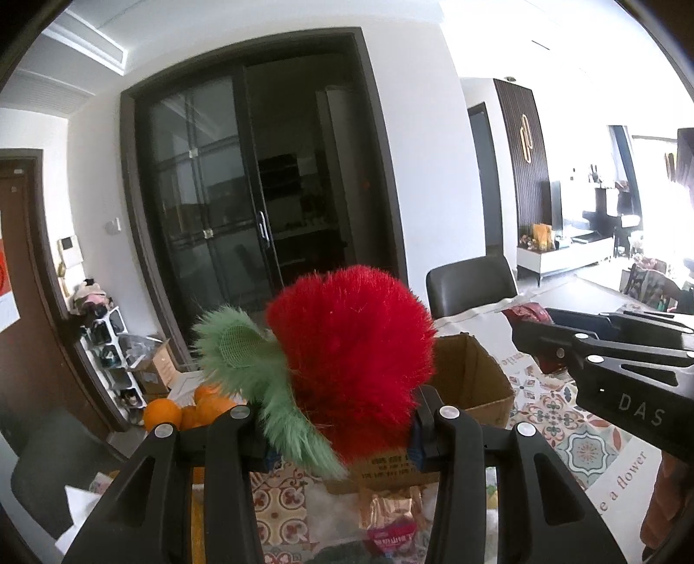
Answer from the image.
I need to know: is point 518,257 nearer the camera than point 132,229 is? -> Nope
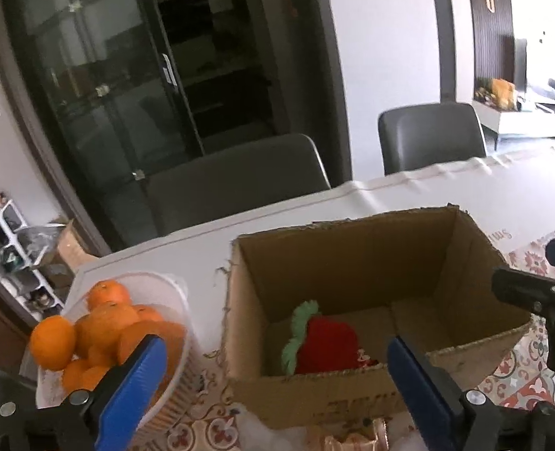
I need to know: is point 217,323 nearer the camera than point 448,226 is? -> Nope
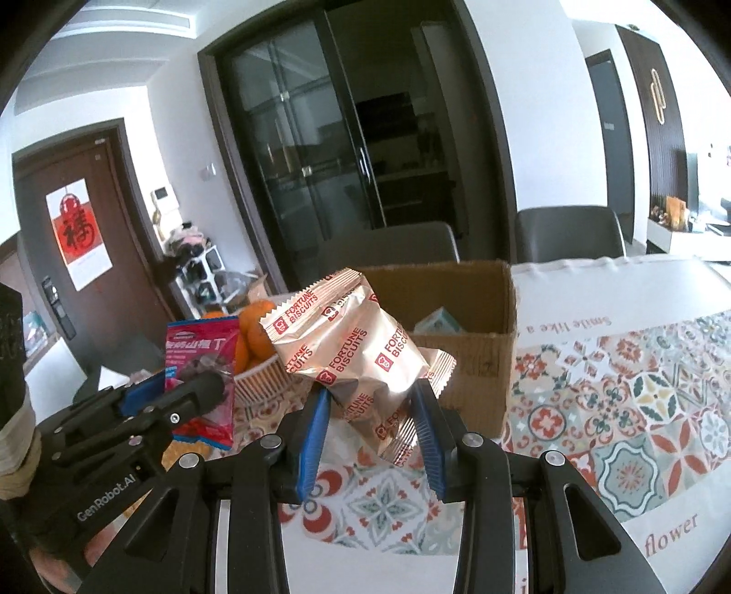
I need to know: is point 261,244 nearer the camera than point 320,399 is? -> Nope
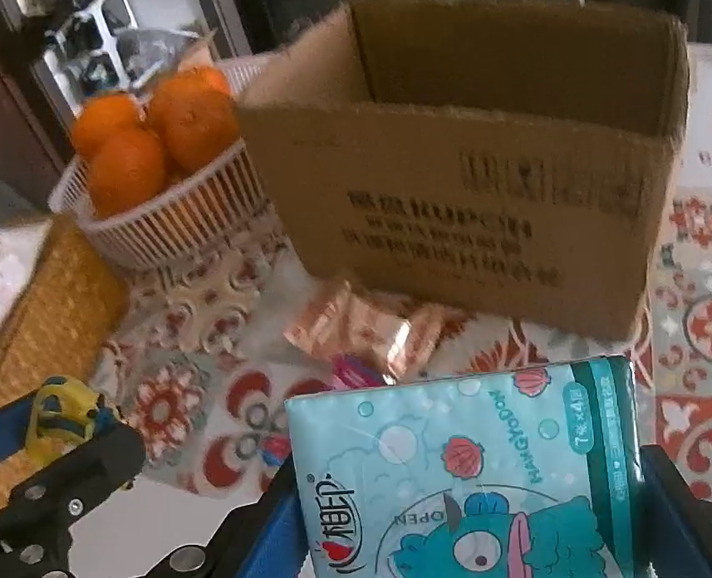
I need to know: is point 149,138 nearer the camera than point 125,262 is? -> Yep
